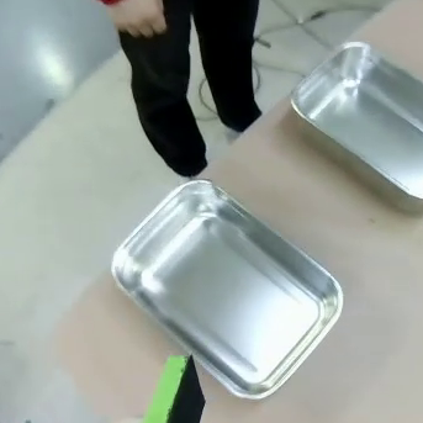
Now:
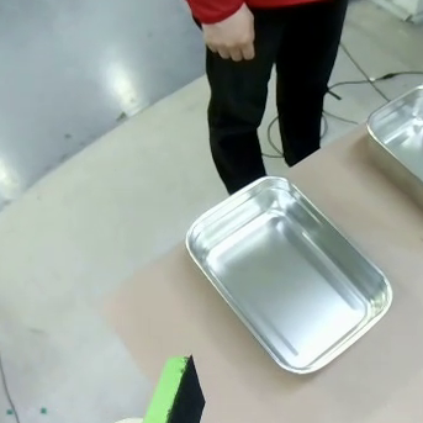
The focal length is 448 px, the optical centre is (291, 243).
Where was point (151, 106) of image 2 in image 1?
[77, 88]
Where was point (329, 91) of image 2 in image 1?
[257, 41]
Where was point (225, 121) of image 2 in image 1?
[149, 96]
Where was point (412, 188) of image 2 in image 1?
[351, 164]
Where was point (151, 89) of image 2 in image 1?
[75, 70]
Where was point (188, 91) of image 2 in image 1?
[112, 66]
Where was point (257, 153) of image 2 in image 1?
[190, 120]
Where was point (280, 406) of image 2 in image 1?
out of view
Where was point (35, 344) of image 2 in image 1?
[6, 357]
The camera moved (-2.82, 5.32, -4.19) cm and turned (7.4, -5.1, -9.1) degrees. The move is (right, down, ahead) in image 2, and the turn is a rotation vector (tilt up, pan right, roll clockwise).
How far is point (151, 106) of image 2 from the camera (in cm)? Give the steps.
Match in image 1: (77, 88)
Lens distortion: too large to triangulate
Depth ≈ 177.4 cm
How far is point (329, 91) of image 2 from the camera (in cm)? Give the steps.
Match in image 1: (257, 41)
Lens distortion: too large to triangulate
Depth ≈ 179.5 cm
